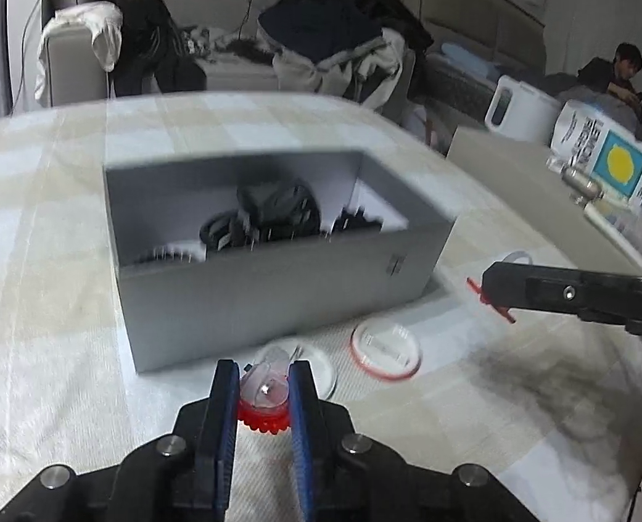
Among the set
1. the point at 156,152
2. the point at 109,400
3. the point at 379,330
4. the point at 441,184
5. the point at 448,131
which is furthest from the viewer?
the point at 448,131

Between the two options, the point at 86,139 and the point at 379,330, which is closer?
the point at 379,330

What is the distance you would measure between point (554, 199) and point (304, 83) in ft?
3.277

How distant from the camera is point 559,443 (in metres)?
0.180

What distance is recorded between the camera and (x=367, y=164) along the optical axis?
27.4 centimetres

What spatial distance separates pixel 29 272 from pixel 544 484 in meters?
0.335

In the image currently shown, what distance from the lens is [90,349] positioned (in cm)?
16.3

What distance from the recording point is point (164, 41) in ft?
3.468

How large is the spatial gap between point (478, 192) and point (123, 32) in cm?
112.8

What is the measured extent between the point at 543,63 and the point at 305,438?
3.864 metres

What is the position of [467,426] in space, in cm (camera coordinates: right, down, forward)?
(8.2, 8.6, 18.0)

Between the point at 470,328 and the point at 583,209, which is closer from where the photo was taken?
the point at 470,328

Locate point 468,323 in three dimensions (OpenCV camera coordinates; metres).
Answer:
(0.104, 0.041, 0.248)

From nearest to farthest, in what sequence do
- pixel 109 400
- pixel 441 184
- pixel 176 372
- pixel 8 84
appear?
pixel 109 400 → pixel 176 372 → pixel 441 184 → pixel 8 84

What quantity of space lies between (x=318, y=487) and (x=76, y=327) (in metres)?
0.164

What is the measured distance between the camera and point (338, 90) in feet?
4.154

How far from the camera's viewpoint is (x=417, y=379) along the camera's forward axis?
0.655 ft

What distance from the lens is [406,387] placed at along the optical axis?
0.194m

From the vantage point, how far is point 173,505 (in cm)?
6.2

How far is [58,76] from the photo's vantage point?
800mm

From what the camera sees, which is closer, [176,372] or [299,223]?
[176,372]

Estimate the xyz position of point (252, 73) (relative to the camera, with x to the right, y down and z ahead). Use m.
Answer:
(-0.207, -0.626, 1.138)

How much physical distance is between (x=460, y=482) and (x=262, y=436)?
0.348ft
